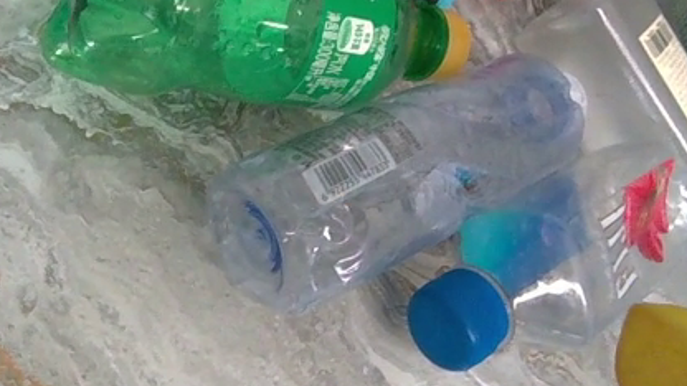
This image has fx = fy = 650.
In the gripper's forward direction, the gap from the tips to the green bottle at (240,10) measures 10.8cm.
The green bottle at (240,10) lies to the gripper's left.
